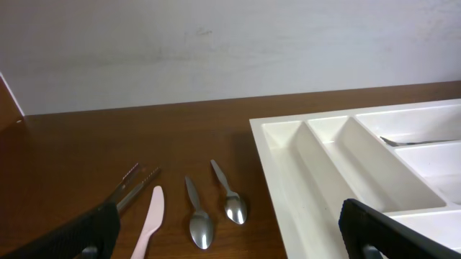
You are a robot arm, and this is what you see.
To get my fingers lined up with the spoon located at (234, 207), which way and how far do I move sideways? 0.4 cm right
Would you need to slide right to line up with the tray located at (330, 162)? Yes or no? yes
How far ahead, along the approach direction, is the spoon located at (234, 207) from the gripper fingers? roughly 15.2 cm
What is the depth gap between the gripper fingertips and the pink knife, along the approach direction only? roughly 15.0 cm
Quick one: lateral offset from the jaws to the pink knife? 9.9 cm left
How far does the tray lie from the point of view of this shot? roughly 30.3 cm
